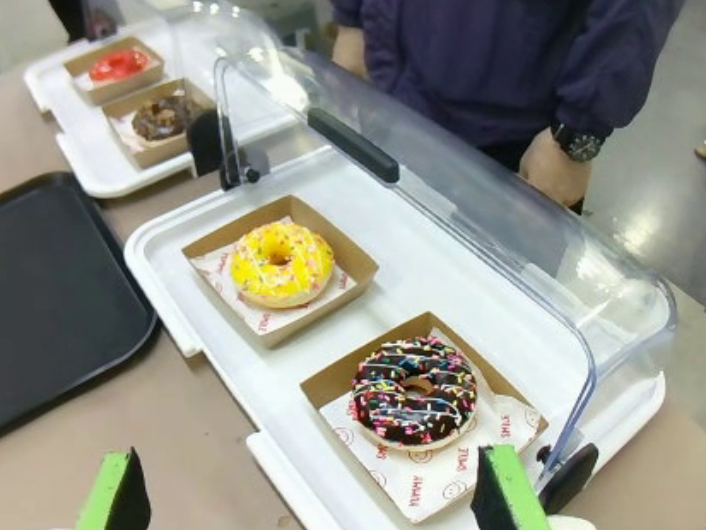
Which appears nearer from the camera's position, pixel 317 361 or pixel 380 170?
pixel 380 170

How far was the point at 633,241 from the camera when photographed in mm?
1831

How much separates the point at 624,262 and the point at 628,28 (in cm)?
35.9

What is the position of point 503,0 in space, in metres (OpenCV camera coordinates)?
(0.172, -0.302, 0.649)

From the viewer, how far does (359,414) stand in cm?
44.3

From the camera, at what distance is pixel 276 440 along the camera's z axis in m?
0.456

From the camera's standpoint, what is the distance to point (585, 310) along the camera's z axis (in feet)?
1.090

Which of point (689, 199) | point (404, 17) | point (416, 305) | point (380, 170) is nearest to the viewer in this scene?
point (380, 170)

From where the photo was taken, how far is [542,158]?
75.6 centimetres

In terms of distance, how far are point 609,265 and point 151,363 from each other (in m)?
0.381

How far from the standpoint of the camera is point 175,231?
612 millimetres

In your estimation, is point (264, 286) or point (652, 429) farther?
point (264, 286)

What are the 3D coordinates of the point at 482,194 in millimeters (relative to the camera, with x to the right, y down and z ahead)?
(84, -46, 391)

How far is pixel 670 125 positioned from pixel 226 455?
8.078 ft

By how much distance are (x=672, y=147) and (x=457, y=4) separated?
1.911 meters

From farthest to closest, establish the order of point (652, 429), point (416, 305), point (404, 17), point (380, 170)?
point (404, 17)
point (416, 305)
point (652, 429)
point (380, 170)

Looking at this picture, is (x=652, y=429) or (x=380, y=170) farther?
(x=652, y=429)

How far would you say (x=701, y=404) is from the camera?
133.3cm

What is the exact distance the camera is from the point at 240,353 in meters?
0.517

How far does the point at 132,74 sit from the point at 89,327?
0.463 meters

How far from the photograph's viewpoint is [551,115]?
2.476 ft

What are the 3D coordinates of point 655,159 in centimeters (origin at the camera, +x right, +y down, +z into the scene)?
(116.0, -40.3, 214.9)

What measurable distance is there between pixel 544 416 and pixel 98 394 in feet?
1.226
